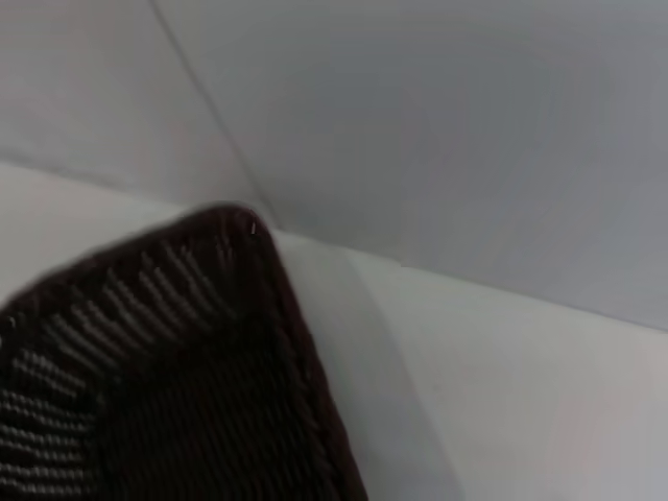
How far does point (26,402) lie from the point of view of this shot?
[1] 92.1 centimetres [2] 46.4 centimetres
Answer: [2] 46.4 centimetres
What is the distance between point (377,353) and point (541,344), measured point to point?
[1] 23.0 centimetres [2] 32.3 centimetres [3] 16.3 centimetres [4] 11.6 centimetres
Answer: [4] 11.6 centimetres
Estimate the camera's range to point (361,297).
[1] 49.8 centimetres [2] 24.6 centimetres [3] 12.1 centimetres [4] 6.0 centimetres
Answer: [1] 49.8 centimetres
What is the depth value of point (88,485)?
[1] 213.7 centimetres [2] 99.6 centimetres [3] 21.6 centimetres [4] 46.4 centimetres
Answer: [4] 46.4 centimetres
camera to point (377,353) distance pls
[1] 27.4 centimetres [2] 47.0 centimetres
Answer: [2] 47.0 centimetres
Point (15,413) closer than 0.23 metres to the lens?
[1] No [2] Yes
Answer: [1] No
